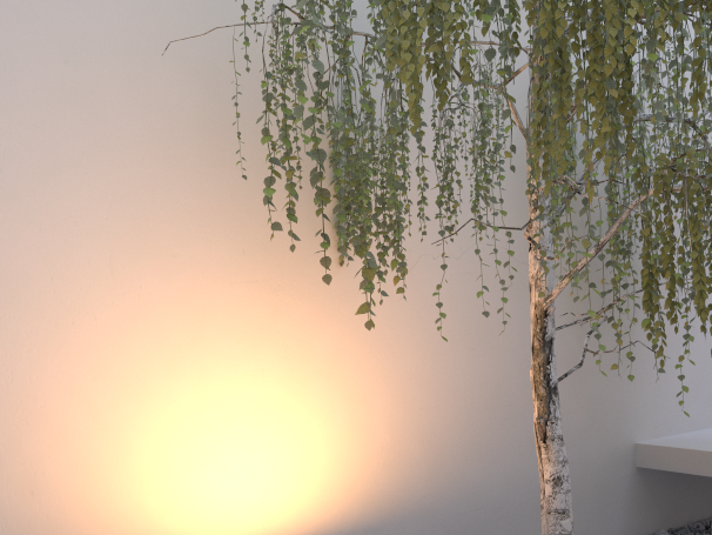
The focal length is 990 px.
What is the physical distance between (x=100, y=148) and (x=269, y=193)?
53 cm

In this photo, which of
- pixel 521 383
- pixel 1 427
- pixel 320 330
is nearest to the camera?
pixel 1 427

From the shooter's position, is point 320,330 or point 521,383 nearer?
point 320,330

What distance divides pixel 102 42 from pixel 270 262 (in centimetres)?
77

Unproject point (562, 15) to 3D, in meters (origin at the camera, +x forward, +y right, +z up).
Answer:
(2.07, 0.41, 0.52)

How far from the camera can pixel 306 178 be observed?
134 inches

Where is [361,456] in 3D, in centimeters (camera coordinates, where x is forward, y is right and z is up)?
(343, 2, -64)

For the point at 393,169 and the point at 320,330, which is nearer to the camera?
the point at 393,169

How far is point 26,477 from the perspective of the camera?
9.83 ft

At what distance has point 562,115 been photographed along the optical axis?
2319 millimetres

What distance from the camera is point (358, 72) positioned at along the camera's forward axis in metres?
3.52

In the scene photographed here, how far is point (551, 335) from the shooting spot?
3147 millimetres

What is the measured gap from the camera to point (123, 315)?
3.14 metres

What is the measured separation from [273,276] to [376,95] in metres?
0.72

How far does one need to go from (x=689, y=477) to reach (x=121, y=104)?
267 cm

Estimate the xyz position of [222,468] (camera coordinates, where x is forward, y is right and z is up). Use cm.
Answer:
(323, -40, -63)

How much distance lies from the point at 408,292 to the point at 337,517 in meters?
0.81

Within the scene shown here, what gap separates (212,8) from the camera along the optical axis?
10.9ft

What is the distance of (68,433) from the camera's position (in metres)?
3.05

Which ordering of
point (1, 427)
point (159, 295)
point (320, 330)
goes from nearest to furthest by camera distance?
point (1, 427)
point (159, 295)
point (320, 330)

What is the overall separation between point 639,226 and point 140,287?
1994 millimetres

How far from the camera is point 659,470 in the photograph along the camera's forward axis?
13.3ft

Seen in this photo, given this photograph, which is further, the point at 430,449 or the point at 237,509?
the point at 430,449
